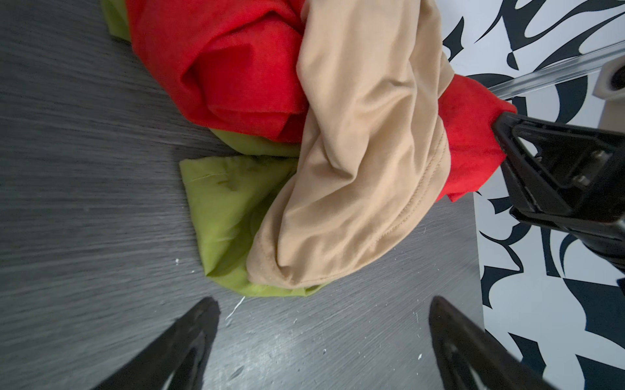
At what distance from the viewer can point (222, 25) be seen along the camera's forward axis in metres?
0.09

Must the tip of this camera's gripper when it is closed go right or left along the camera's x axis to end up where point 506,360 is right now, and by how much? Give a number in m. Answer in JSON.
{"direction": "right", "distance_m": 0.053}

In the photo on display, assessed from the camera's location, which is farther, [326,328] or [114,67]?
[326,328]

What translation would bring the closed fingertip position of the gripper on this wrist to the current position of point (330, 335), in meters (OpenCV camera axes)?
(0.014, 0.098, 0.142)

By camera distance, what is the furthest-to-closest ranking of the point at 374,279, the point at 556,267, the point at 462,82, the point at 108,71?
1. the point at 556,267
2. the point at 374,279
3. the point at 462,82
4. the point at 108,71

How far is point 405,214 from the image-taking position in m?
0.15

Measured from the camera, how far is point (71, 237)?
117mm

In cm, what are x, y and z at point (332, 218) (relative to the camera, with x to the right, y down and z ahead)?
(0.9, 1.7, 13.2)

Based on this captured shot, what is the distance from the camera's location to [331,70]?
0.11 meters

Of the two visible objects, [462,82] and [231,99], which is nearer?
[231,99]

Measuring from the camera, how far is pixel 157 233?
5.55 inches

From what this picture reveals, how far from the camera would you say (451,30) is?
1.370 ft

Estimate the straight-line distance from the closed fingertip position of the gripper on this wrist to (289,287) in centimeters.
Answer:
5.3

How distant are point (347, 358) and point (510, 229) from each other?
0.65 metres

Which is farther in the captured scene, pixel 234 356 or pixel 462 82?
pixel 462 82

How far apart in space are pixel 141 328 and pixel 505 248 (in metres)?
0.82

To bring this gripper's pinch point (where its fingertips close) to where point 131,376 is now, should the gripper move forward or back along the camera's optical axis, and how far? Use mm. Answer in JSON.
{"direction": "back", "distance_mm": 37}

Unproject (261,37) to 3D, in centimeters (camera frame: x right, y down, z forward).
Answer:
(-2.5, -6.1, 9.4)

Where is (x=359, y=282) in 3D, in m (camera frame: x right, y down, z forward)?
(0.052, 0.112, 0.276)

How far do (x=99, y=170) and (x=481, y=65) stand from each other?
2.337ft

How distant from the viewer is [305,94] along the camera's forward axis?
11.6cm

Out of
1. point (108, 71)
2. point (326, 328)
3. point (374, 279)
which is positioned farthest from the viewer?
point (374, 279)

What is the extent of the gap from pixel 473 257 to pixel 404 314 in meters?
0.41

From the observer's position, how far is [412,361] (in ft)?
1.13

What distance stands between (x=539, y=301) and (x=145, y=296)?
2.780 ft

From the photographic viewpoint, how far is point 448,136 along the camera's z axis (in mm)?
185

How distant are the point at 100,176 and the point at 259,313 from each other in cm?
14.3
